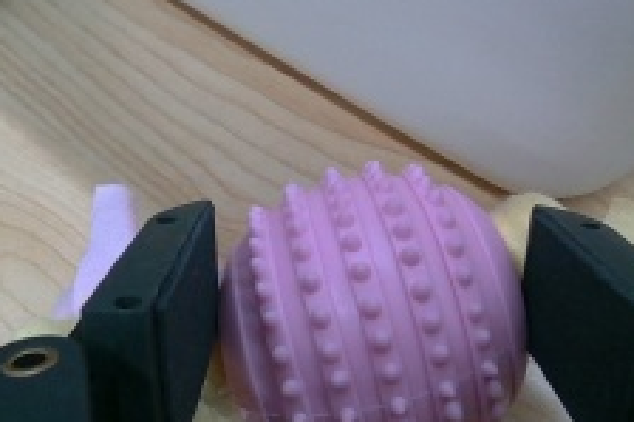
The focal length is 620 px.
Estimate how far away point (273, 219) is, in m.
0.108
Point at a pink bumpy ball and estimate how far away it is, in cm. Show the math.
Pixel: (375, 358)
Edges: (221, 345), (522, 308)
Size in the image = sqrt((522 - 221)^2 + (345 - 308)^2) = 303 px
Actual size ≈ 4.8 cm
Depth = focal length * actual size / size in the image = 620 * 4.8 / 303 = 9.8 cm
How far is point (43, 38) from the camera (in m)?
0.240
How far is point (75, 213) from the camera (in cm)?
19.8
